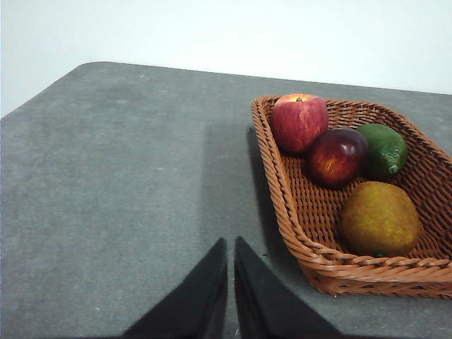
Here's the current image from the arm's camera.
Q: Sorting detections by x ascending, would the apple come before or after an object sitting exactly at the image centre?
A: After
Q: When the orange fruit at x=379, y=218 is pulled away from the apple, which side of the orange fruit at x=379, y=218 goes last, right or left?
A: Left
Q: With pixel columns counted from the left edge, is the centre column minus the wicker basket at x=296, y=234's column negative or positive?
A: Negative
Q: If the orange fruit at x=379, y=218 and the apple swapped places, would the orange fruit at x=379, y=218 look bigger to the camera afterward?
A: No
